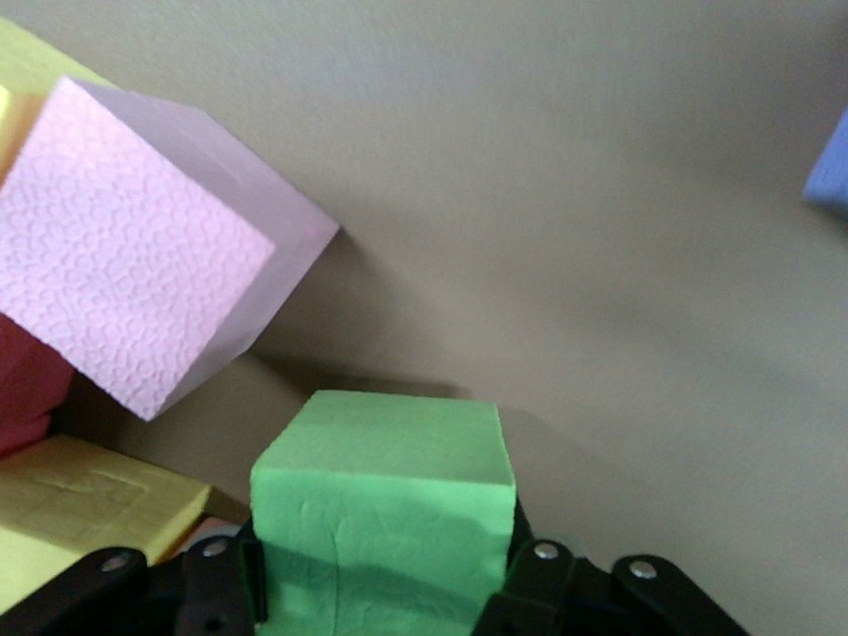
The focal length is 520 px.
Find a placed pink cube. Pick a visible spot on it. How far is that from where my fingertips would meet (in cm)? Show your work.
Where the fingertips would meet: at (395, 517), depth ≈ 16.4 cm
Placed pink cube: at (138, 260), depth ≈ 12.4 cm
Ahead = object depth - fingertip depth = 12.4 - 16.4 = -4.0 cm
Right of the fingertips ≈ -6.0 cm
Down from the fingertips ≈ -7.8 cm
Total distance = sqrt(ahead^2 + right^2 + down^2) = sqrt((-4.0)^2 + (-6.0)^2 + (-7.8)^2) = 10.6 cm
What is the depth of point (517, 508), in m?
0.137
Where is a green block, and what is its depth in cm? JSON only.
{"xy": [384, 510], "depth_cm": 11.4}
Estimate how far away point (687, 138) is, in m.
0.161
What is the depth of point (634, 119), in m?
0.161
